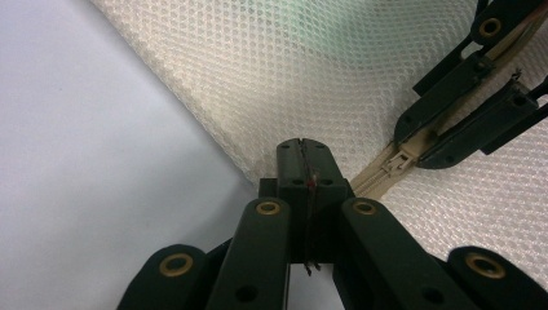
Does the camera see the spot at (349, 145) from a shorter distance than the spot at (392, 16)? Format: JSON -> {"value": true}
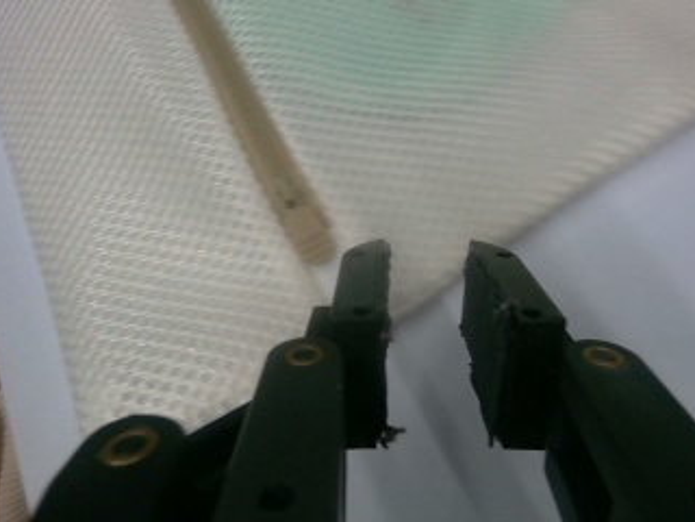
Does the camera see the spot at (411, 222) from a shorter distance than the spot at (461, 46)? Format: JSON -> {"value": true}
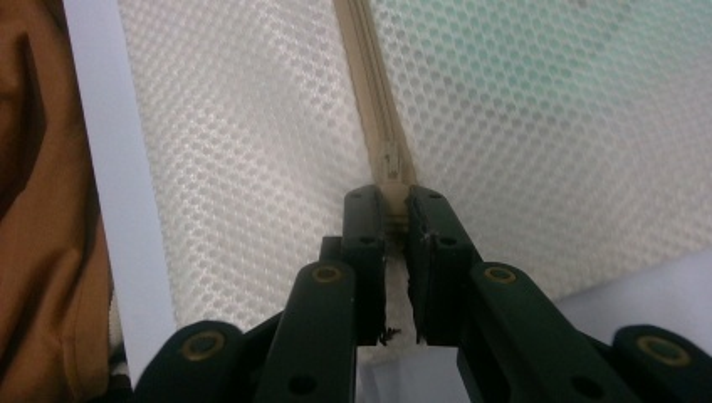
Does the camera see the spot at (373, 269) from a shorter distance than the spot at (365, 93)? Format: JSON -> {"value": true}
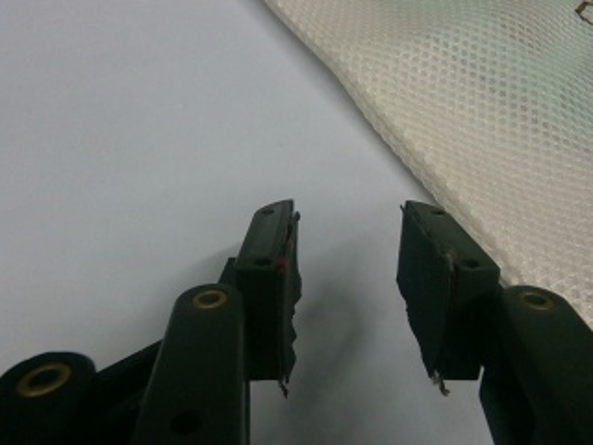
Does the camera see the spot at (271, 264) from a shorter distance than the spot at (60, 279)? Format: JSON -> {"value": true}
